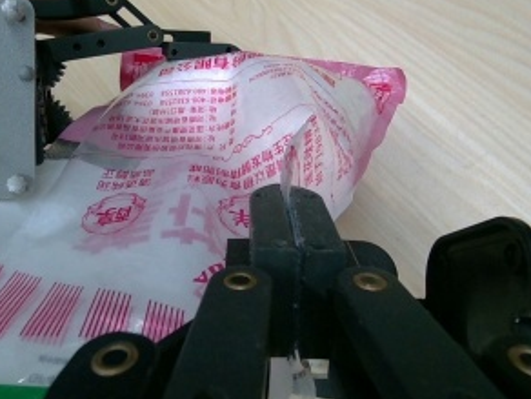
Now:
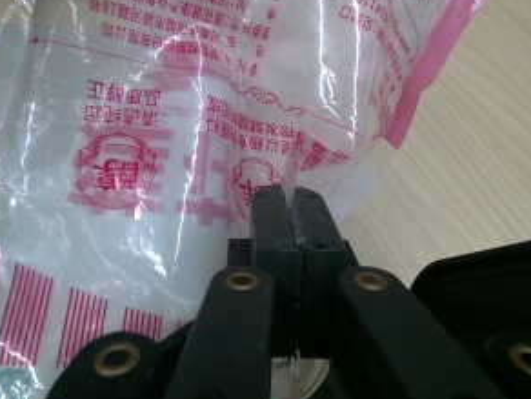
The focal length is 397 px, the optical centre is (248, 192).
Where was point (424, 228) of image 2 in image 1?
[453, 191]
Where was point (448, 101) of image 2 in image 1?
[454, 66]
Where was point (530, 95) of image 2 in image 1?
out of view
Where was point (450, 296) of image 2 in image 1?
[453, 263]
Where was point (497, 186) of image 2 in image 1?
[517, 136]
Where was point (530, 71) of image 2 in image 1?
out of view
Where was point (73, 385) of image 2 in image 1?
on the gripper
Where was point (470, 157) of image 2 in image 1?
[485, 115]
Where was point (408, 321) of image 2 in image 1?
on the gripper
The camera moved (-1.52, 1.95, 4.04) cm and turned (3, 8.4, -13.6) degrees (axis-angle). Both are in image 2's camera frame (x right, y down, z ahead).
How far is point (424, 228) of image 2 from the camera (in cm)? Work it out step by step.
In image 1: (453, 191)
Lens distortion: small
Corrected for the turn = (453, 191) rotated by (-3, -8.4, 13.6) degrees = (378, 250)
Disparity in x = 378 - 424 = -46 px
Pixels from centre = 378 - 248 = 130 px
Depth = (focal length * move right - pixels from centre * move ahead) / disparity = (397 * (-1.52) - 130 * 4.04) / (-46) = (-603.44 - 525.2) / (-46) = -1128.64 / (-46) = 24.5 cm
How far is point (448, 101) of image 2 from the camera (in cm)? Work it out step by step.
In image 1: (454, 66)
Lens distortion: small
Corrected for the turn = (454, 66) rotated by (-3, -8.4, 13.6) degrees = (403, 137)
Disparity in x = 403 - 448 = -45 px
Pixels from centre = 403 - 248 = 155 px
Depth = (focal length * move right - pixels from centre * move ahead) / disparity = (397 * (-1.52) - 155 * 4.04) / (-45) = (-603.44 - 626.2) / (-45) = -1229.64 / (-45) = 27.3 cm
